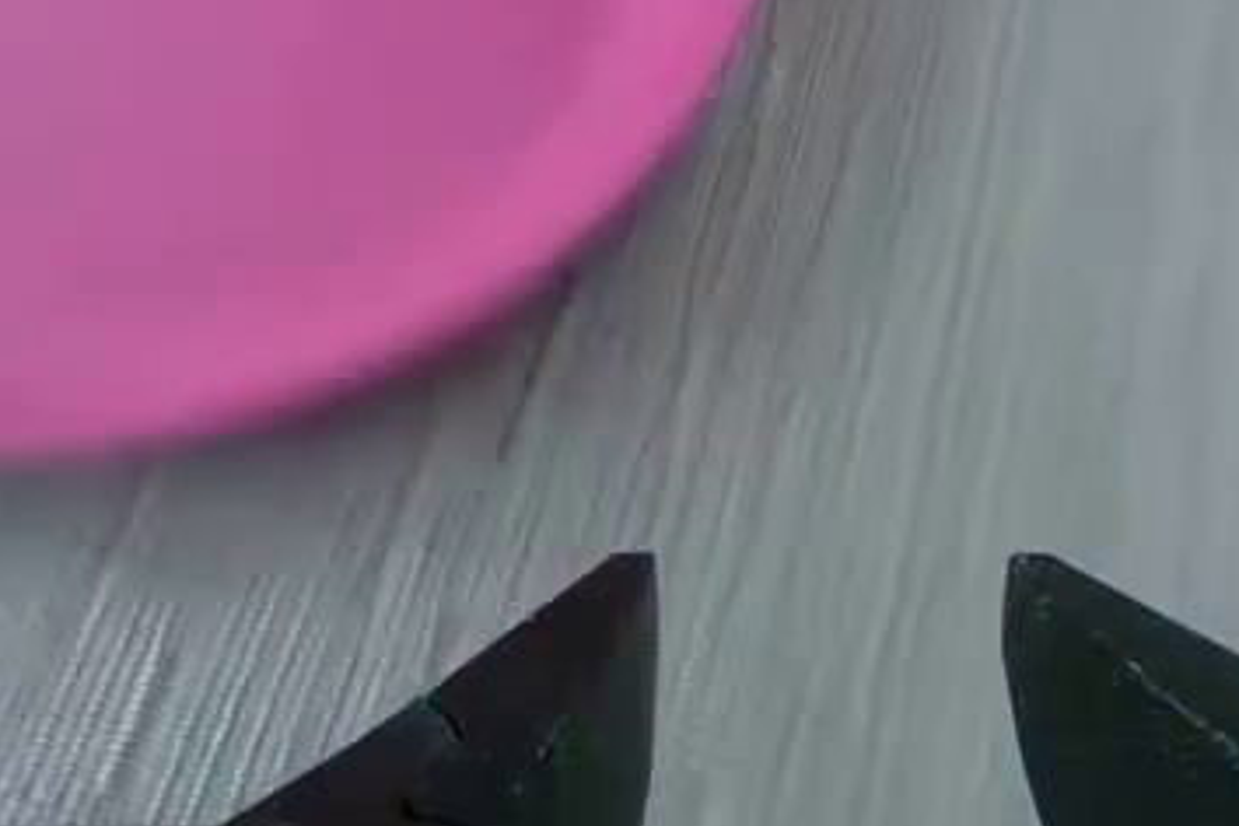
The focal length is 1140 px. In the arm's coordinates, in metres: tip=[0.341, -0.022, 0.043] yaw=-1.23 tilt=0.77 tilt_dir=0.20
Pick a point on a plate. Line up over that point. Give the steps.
Plate: at (127, 78)
Where the gripper would land: (764, 684)
Offset right in the image ≈ -0.097 m
Offset up in the image ≈ 0.086 m
Image right, in the arm's axes = (cos(yaw), sin(yaw)) = (cos(-1.23), sin(-1.23)) = (0.334, -0.942)
Image up, in the arm's axes = (-sin(yaw), cos(yaw)) = (0.942, 0.334)
Move = offset right · image right + offset up · image up = -0.097 · (0.334, -0.942) + 0.086 · (0.942, 0.334) = (0.049, 0.120) m
Target = tip + move = (0.341, -0.022) + (0.049, 0.120) = (0.390, 0.098) m
Length of the move = √(0.049² + 0.120²) = 0.130 m
Lined up before the move (within 0.02 m)? 0.130 ≥ 0.02, so no
